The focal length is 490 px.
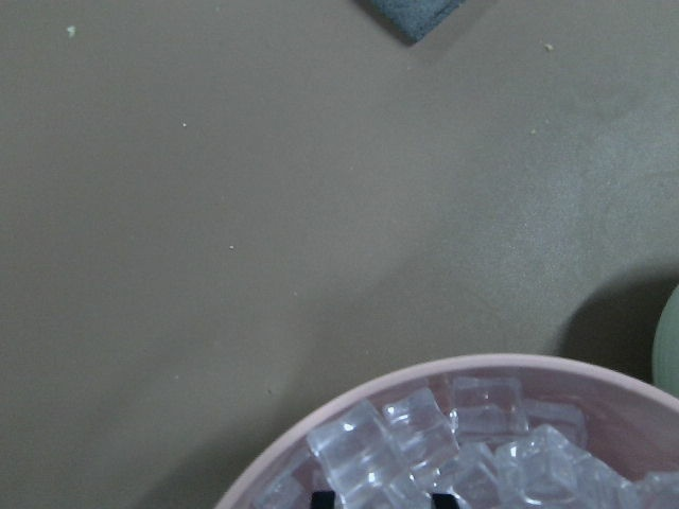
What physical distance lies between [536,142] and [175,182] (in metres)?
0.189

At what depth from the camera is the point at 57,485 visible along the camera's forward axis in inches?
8.89

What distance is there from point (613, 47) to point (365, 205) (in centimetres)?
16.3

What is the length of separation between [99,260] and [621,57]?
0.295 meters

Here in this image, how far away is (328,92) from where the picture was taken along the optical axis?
0.261m

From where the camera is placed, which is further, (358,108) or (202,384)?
(358,108)

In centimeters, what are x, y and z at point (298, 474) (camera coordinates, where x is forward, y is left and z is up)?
(16.7, 1.4, -7.6)

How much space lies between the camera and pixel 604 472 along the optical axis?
167 millimetres

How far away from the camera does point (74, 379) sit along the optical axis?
23.4 cm

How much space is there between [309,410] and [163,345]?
0.077 meters

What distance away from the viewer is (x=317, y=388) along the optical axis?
23.5 centimetres

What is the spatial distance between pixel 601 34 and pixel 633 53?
0.020 metres

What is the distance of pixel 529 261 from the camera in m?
0.246

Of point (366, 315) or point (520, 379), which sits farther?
point (366, 315)

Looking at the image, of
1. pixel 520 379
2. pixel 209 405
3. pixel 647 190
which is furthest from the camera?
pixel 647 190

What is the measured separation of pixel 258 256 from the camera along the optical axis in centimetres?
24.6

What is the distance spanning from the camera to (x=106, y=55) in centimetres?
26.3

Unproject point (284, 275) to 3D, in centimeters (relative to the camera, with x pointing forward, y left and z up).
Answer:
(24.4, 2.8, -1.1)

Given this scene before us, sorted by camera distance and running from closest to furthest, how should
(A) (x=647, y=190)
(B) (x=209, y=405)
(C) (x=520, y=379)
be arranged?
(C) (x=520, y=379) → (B) (x=209, y=405) → (A) (x=647, y=190)

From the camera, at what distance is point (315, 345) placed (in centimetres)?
23.8

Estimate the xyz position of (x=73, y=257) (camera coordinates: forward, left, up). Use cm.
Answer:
(24.5, 13.3, -0.2)

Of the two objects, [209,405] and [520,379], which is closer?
[520,379]
